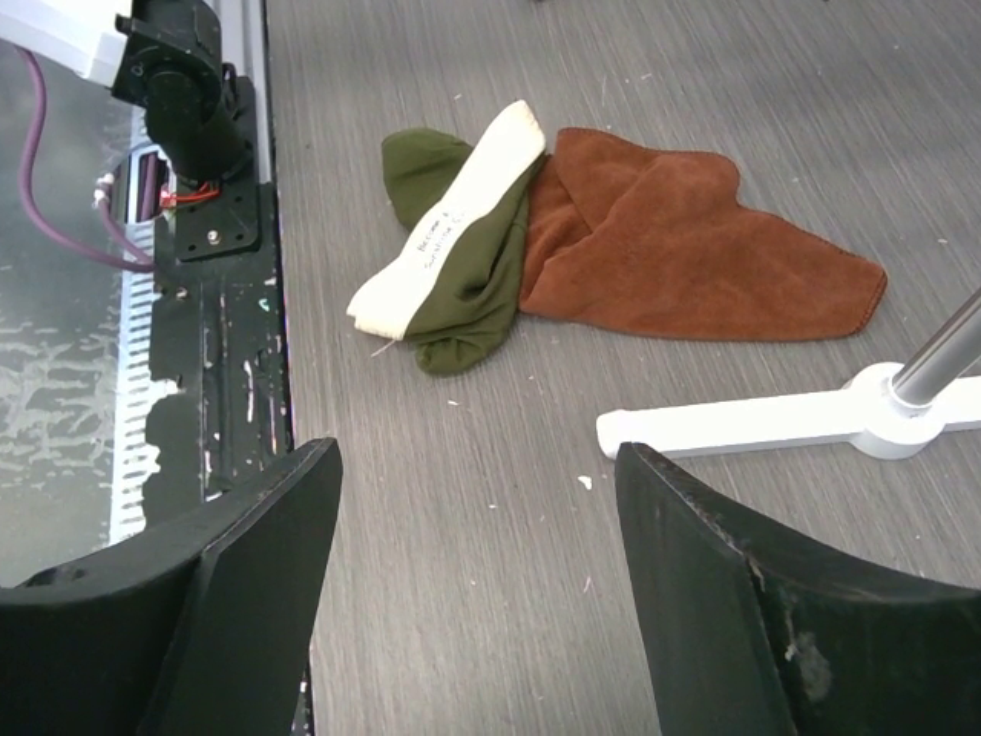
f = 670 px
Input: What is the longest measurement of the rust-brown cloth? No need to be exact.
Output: 10 inches
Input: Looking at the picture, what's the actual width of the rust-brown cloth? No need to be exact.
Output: 5 inches
